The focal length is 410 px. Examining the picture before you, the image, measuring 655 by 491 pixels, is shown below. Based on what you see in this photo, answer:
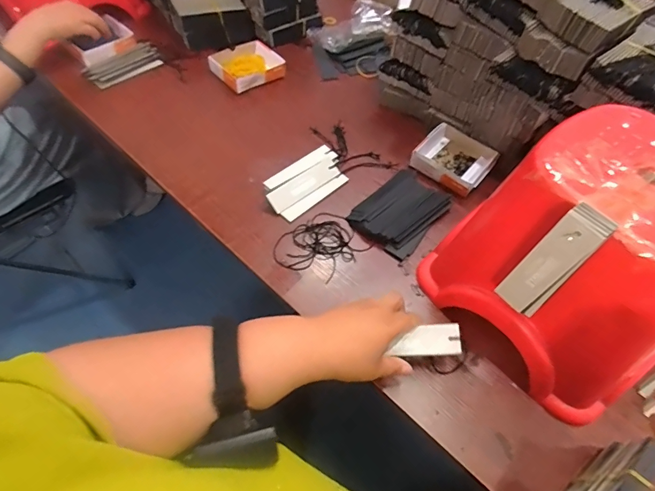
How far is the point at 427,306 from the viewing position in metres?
0.535

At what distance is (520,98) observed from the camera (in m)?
0.590

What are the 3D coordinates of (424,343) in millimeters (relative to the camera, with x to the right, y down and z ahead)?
(109, 111, 458)

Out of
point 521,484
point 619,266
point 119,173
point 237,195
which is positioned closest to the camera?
point 619,266

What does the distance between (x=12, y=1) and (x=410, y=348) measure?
1070 millimetres

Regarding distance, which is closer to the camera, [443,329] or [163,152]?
[443,329]

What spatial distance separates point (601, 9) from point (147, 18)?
2.759ft

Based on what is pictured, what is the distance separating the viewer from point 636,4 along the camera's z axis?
513mm

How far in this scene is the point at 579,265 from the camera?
0.363 meters

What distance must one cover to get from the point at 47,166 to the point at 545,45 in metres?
1.037

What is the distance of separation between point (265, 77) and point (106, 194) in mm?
701

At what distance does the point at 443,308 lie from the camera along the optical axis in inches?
21.00

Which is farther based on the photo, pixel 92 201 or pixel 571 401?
pixel 92 201

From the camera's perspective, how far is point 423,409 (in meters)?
0.458

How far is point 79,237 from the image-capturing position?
1136 millimetres

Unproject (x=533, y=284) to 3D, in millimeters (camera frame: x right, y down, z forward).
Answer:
(192, 36, 380)

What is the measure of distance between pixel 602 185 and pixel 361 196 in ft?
1.107

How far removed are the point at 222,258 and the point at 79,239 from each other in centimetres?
42.4

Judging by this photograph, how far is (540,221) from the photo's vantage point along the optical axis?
1.280ft

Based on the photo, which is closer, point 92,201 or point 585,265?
point 585,265

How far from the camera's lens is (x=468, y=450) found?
17.07 inches

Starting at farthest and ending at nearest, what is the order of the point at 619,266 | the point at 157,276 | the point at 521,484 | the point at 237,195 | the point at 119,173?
1. the point at 157,276
2. the point at 119,173
3. the point at 237,195
4. the point at 521,484
5. the point at 619,266

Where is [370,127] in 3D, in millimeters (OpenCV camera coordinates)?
(80, -221, 763)
